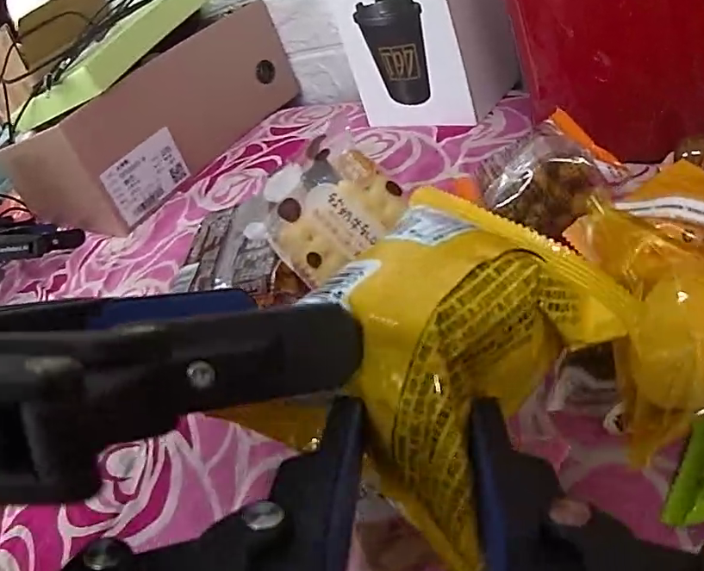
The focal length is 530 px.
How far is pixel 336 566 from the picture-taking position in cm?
7.4

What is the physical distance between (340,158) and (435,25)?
0.512 ft

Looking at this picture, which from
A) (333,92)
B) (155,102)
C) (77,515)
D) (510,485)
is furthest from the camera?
(333,92)

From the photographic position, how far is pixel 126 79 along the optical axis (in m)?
0.402

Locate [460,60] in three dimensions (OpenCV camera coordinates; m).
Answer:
(0.070, -0.151, 0.326)

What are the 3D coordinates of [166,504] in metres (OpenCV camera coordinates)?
(-0.086, 0.098, 0.216)

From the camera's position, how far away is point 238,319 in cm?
10.2

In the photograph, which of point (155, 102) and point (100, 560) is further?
point (155, 102)

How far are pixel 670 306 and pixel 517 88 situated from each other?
31.6 centimetres

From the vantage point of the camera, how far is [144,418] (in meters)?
0.080

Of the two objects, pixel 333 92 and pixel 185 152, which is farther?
pixel 333 92

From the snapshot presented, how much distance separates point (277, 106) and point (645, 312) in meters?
0.490

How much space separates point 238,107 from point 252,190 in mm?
165

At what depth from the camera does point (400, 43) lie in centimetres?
34.1

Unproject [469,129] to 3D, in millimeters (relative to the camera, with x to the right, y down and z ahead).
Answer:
(79, -107, 346)

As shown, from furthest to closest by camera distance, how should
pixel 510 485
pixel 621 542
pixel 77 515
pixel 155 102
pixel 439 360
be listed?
pixel 155 102 → pixel 77 515 → pixel 439 360 → pixel 510 485 → pixel 621 542

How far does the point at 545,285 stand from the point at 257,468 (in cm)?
14.6

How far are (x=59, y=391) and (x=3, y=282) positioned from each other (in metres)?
0.574

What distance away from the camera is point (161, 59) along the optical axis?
0.423 metres

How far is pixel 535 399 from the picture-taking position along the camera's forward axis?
181mm

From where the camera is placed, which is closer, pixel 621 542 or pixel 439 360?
pixel 621 542

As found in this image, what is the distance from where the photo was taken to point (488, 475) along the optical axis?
8.9cm

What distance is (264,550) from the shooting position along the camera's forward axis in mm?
73
